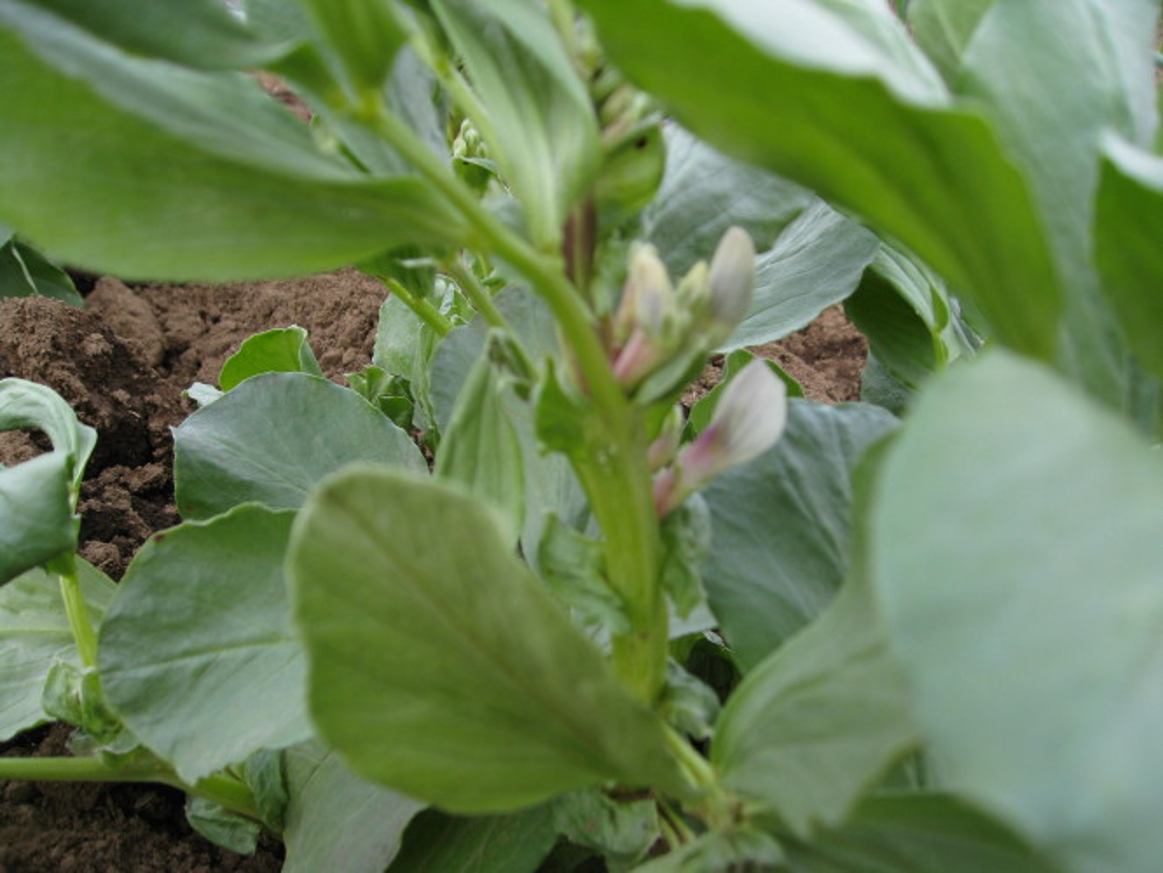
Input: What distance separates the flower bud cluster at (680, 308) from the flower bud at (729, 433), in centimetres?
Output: 2.5 centimetres.
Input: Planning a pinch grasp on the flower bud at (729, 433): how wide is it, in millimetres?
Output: 9 millimetres.
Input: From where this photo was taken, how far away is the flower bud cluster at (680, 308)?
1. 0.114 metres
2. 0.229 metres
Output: 2. 0.229 metres
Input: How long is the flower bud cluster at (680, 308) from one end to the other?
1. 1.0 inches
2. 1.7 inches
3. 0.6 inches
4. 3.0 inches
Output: 1. 1.0 inches
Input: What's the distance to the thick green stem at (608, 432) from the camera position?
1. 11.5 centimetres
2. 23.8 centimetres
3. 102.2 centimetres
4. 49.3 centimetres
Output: 2. 23.8 centimetres
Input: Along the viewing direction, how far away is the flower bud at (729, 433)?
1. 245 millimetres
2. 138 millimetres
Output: 1. 245 millimetres
